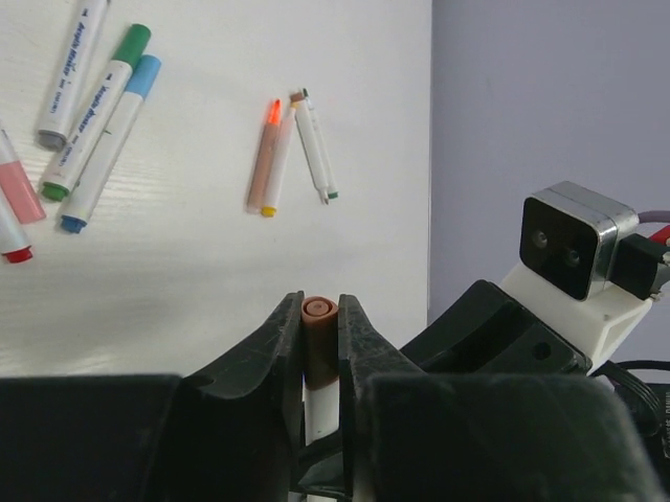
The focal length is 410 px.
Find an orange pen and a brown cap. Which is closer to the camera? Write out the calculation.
Orange pen: pixel (270, 131), depth ≈ 35.2 cm
Brown cap: pixel (319, 311), depth ≈ 12.6 cm
Compare the depths: 12.6 < 35.2
Closer to the camera: brown cap
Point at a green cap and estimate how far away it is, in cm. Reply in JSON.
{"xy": [133, 44], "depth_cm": 24.8}
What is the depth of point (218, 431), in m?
0.05
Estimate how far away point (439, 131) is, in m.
0.73
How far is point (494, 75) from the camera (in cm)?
67.1
